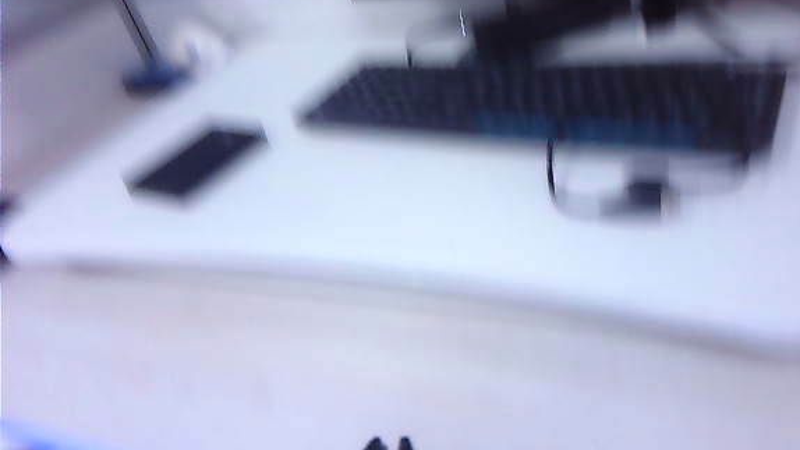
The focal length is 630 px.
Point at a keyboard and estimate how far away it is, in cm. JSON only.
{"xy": [719, 107], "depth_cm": 49.0}
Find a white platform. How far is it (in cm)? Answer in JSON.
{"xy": [420, 212], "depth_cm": 49.5}
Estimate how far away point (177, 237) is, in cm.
53.8
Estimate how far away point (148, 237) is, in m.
0.546
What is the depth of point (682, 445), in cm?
36.0
